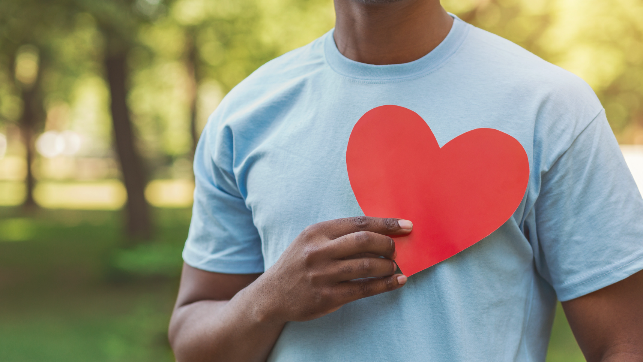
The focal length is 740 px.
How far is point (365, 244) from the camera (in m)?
0.813
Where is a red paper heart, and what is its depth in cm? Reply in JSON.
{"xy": [434, 182], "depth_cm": 86.1}
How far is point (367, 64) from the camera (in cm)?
90.9
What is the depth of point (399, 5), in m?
0.896
